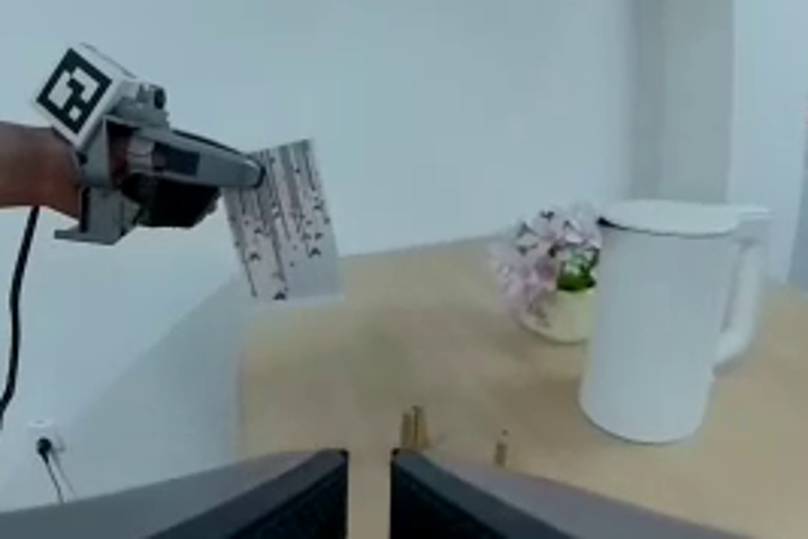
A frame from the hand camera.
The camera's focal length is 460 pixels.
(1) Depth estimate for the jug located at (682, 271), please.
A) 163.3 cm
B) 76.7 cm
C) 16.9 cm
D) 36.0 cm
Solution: D
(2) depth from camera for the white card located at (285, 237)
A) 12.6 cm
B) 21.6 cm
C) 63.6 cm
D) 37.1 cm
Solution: D
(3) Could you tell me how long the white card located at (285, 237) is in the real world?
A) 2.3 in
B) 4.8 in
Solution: B
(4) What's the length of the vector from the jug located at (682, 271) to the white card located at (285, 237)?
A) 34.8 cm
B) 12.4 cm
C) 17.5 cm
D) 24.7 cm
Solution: A
